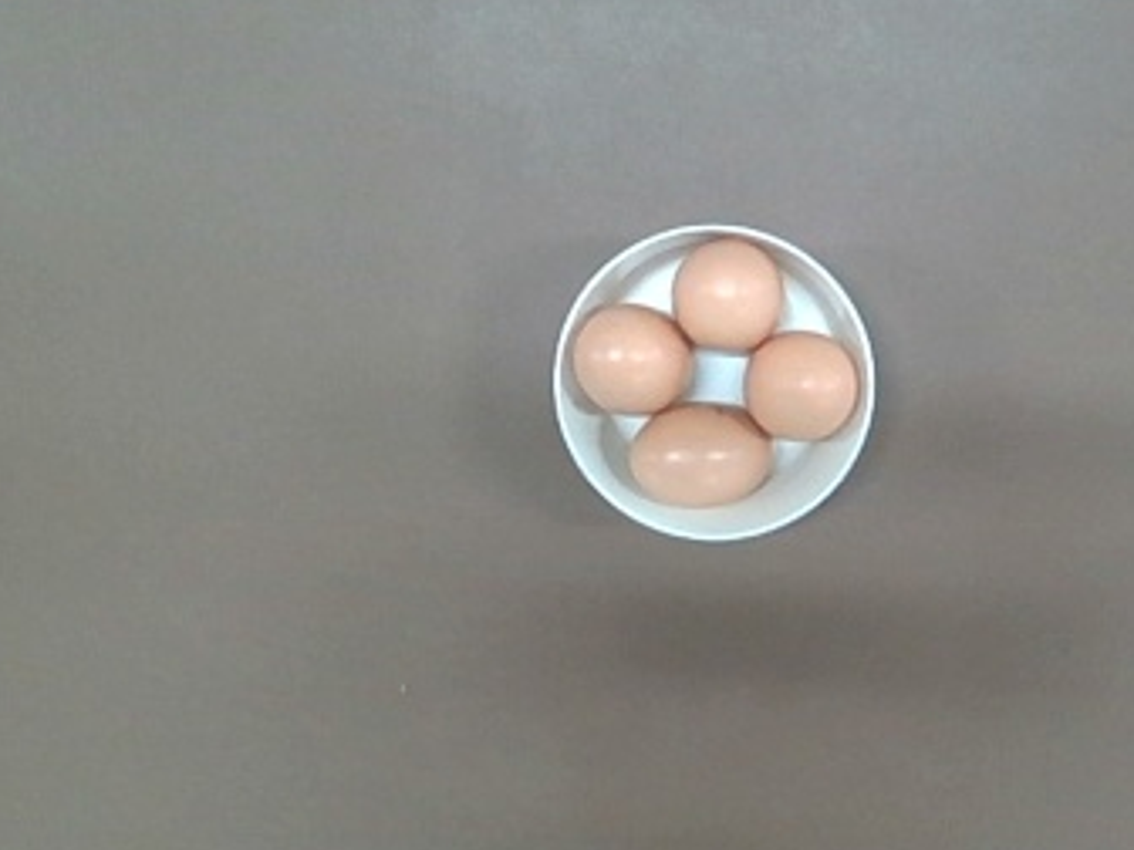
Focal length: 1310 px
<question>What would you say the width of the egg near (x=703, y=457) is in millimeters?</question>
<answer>53</answer>
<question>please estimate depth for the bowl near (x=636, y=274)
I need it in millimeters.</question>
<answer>501</answer>
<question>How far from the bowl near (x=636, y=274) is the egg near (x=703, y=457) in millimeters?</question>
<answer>75</answer>
